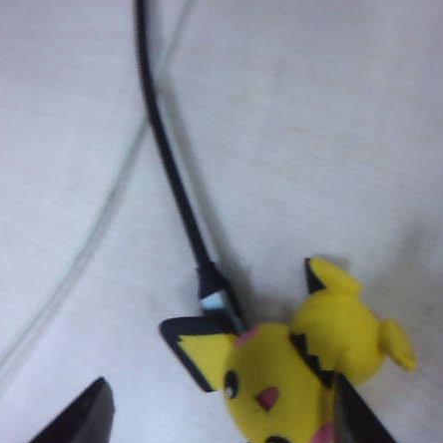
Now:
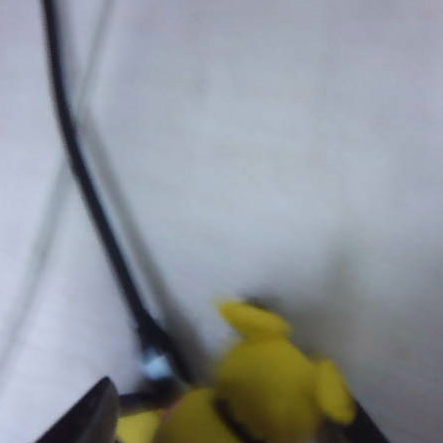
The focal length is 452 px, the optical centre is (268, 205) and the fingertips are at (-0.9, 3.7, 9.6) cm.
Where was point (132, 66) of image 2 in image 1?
[214, 45]
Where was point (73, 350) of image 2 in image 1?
[132, 282]
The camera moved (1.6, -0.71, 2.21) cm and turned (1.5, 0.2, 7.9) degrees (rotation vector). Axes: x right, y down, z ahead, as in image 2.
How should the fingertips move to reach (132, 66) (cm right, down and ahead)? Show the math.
Match in image 1: (214, 45)
Lens distortion: small
With the camera's turn undone = (214, 45) rotated by (-1.5, -0.2, -7.9) degrees = (192, 67)
Shift in x = 192 - 132 = 60 px
Pixels from centre = 192 - 268 = -76 px
Depth = (focal length · move right - pixels from centre · move ahead) / shift = (452 · 1.6 - (-76) · 2.21) / 60 = (723.2 - (-167.96)) / 60 = 891.16 / 60 = 14.9 cm
Right of the camera = (x - centre x) · depth / focal length = (132 - 268) · 14.9 / 452 = -4.5 cm
Down from the camera = (y - centre y) · depth / focal length = (66 - 205) · 14.9 / 452 = -4.6 cm
Offset = (right, down, depth) - fingertips = (-4.5, -4.6, 14.9) - (-0.9, 3.7, 9.6) = (-3.6, -8.3, 5.3) cm
Would closing now pinch that exact spot? no
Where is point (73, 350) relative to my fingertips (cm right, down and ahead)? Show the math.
Match in image 1: (132, 282)
Lens distortion: small
With the camera's turn undone = (132, 282) rotated by (-1.5, -0.2, -7.9) degrees = (142, 313)
Shift in x = 142 - 73 = 69 px
Pixels from centre = 142 - 268 = -126 px
Depth = (focal length · move right - pixels from centre · move ahead) / shift = (452 · 1.6 - (-126) · 2.21) / 69 = (723.2 - (-278.46)) / 69 = 1001.66 / 69 = 14.5 cm
Right of the camera = (x - centre x) · depth / focal length = (73 - 268) · 14.5 / 452 = -6.3 cm
Down from the camera = (y - centre y) · depth / focal length = (350 - 205) · 14.5 / 452 = 4.7 cm
Offset = (right, down, depth) - fingertips = (-6.3, 4.7, 14.5) - (-0.9, 3.7, 9.6) = (-5.4, 1.0, 4.9) cm
Would closing now pinch that exact spot? no
